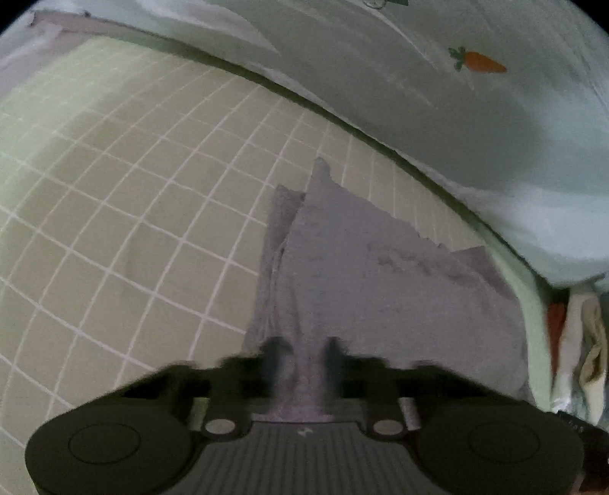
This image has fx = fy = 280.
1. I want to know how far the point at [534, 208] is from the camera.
Roughly 370 mm.
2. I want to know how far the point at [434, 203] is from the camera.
Roughly 404 mm.
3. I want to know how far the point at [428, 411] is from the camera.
Roughly 61 mm.
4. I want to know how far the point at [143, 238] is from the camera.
Roughly 182 mm.
